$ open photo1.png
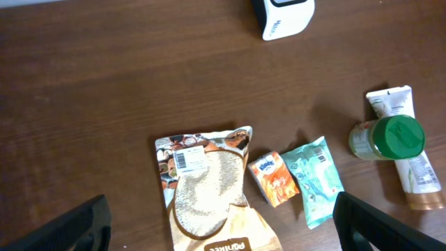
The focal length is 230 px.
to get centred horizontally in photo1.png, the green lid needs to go left.
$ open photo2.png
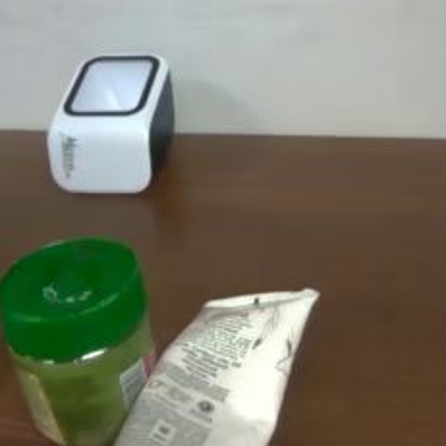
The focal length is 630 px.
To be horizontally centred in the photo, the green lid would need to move right.
